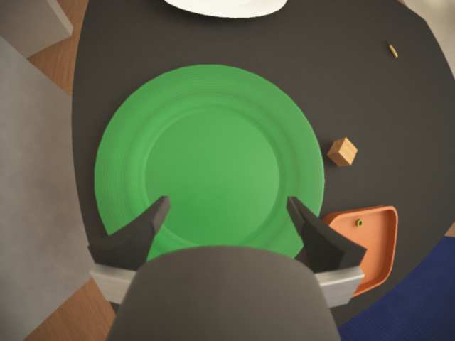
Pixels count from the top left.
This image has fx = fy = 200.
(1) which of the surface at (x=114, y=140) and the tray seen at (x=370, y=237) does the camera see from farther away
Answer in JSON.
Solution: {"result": "tray seen at (x=370, y=237)"}
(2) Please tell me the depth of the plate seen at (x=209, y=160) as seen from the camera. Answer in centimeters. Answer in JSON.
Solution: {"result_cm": 19.8}
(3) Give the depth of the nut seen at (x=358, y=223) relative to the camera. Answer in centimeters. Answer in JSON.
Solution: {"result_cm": 21.7}
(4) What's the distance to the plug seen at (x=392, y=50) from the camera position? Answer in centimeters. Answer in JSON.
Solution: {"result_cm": 27.2}
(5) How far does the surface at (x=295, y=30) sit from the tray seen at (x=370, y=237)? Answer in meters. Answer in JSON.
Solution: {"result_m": 0.316}
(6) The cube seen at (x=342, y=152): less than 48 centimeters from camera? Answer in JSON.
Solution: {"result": true}
